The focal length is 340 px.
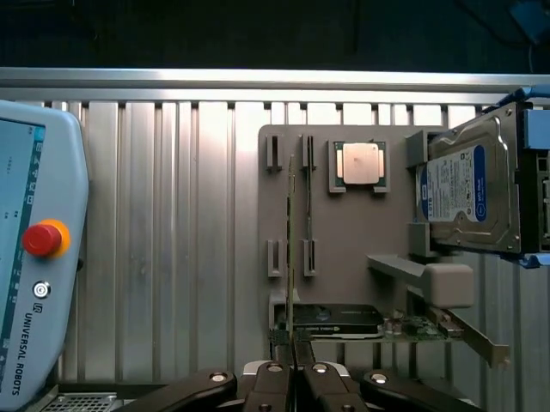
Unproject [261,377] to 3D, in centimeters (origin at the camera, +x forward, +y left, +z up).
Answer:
(10.1, 0.4, -5.0)

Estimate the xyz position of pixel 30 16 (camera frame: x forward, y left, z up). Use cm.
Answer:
(120.0, 87.3, 69.3)

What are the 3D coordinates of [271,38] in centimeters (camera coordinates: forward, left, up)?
(123.5, 0.8, 63.2)

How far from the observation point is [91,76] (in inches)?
14.39

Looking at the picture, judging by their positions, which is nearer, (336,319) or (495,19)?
(336,319)

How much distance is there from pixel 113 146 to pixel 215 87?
128 millimetres

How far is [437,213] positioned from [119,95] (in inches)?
13.75

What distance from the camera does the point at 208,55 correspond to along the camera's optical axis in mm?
1220

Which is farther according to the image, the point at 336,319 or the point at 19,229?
the point at 19,229

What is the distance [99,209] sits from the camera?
14.21 inches

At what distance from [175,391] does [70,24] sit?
59.22 inches

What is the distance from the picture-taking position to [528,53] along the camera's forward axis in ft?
4.271

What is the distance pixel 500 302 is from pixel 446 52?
1209 millimetres

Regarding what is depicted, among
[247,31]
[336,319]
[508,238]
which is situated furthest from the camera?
[247,31]

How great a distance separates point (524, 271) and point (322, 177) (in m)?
0.254

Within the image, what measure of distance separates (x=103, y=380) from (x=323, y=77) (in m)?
0.404

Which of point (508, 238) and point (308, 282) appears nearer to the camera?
point (508, 238)

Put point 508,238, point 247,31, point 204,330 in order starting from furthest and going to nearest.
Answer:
point 247,31
point 204,330
point 508,238

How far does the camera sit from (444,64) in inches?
50.00

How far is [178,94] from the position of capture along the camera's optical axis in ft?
1.209

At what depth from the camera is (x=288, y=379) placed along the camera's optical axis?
0.333 ft

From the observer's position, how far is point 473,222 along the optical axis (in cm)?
26.2

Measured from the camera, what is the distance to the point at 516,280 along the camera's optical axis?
14.86 inches
